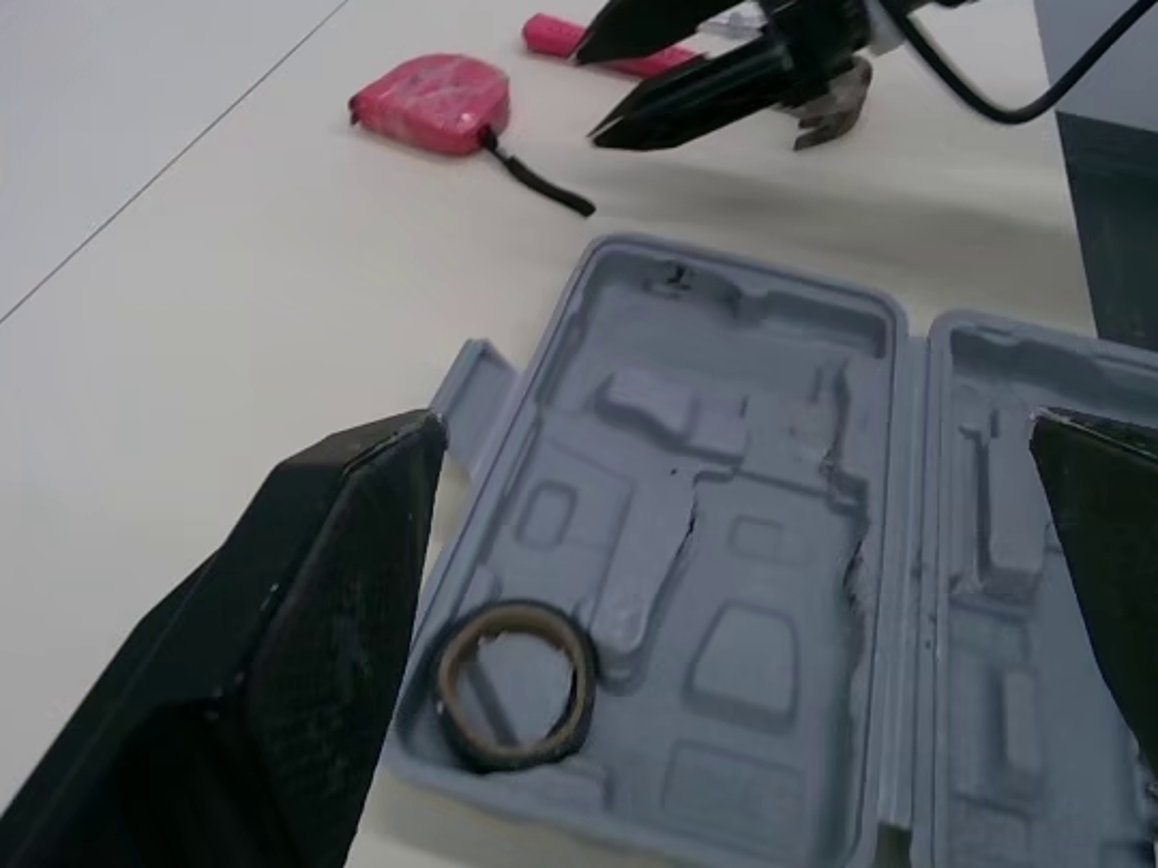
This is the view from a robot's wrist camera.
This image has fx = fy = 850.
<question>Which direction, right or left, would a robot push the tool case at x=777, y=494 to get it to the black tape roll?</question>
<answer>Left.</answer>
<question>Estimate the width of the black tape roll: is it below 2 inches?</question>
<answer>Yes.</answer>
